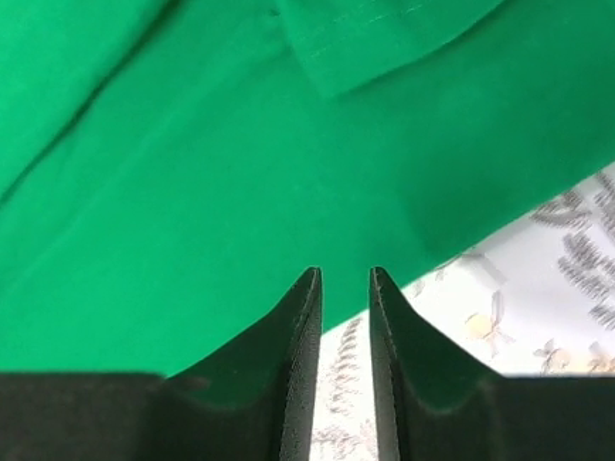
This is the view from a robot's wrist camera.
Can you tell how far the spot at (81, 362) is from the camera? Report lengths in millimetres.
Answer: about 287 mm
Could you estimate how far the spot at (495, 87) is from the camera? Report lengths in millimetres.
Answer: about 165 mm
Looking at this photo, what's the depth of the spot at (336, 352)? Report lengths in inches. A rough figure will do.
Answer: about 9 in
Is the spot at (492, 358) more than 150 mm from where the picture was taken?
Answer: yes
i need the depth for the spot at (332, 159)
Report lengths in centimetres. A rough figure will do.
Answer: about 20 cm
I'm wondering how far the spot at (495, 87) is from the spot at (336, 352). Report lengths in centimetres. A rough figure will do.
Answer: about 12 cm
